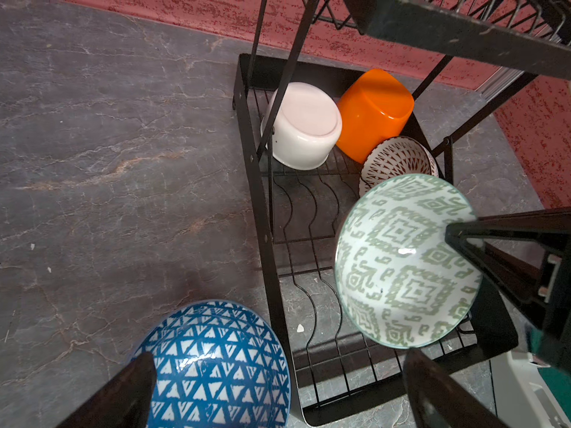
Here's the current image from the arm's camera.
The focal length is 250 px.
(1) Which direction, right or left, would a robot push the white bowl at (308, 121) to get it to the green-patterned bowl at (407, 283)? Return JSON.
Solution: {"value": "right"}
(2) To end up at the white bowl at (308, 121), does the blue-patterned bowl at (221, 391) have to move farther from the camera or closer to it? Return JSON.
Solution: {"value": "farther"}
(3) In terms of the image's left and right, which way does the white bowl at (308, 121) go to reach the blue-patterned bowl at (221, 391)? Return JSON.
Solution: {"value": "left"}
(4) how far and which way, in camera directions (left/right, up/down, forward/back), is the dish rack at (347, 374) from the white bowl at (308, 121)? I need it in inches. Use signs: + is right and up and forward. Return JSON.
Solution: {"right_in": 1.6, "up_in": -11.1, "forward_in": -1.2}
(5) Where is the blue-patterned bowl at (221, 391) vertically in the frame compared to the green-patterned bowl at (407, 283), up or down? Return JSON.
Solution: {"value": "down"}
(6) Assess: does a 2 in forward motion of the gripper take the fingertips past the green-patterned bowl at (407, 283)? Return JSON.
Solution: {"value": false}
